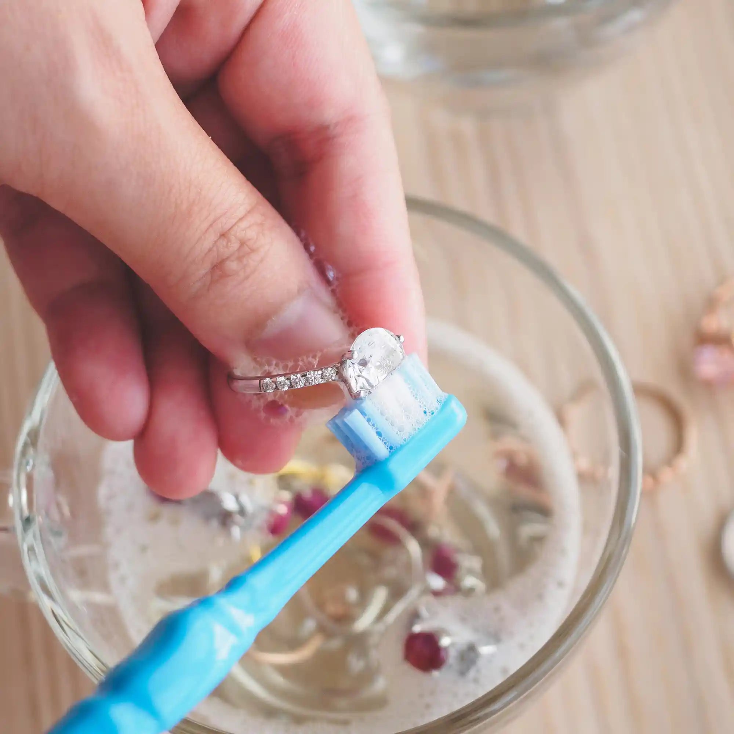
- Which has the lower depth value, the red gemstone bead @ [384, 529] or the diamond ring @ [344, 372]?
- the diamond ring
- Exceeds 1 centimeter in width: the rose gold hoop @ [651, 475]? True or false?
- true
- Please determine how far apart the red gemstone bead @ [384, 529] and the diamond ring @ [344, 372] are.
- 5.4 centimeters
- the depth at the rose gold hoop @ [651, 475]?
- 20.0 centimeters
